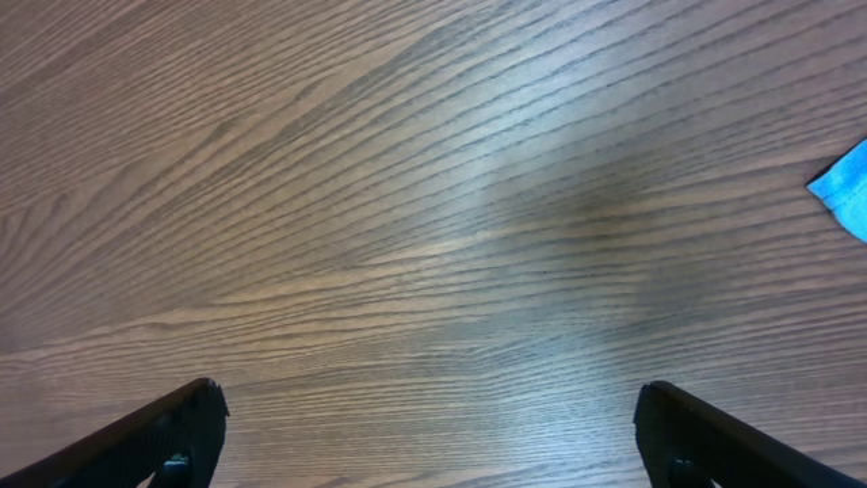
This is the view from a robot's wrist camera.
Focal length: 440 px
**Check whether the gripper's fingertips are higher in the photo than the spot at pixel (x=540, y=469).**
yes

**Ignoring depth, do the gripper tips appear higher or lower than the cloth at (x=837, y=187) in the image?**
lower

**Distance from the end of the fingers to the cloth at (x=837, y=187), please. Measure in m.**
0.234 meters

